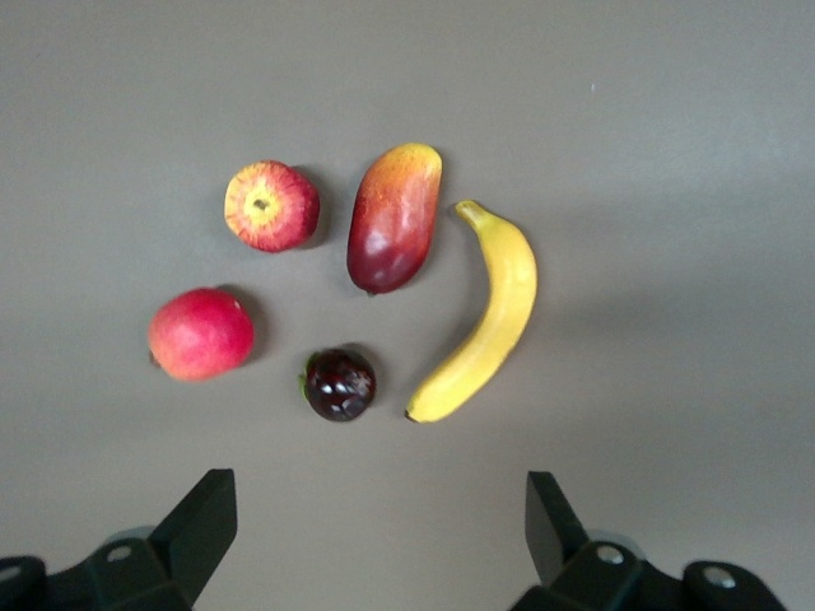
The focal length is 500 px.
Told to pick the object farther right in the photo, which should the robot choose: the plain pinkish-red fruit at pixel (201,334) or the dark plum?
The dark plum.
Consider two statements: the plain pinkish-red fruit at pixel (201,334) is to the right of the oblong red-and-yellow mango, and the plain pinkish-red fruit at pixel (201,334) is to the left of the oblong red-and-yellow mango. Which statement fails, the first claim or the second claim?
The first claim.
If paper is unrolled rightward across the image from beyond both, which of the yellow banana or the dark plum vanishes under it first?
The dark plum.
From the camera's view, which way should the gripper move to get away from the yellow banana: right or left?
Left.
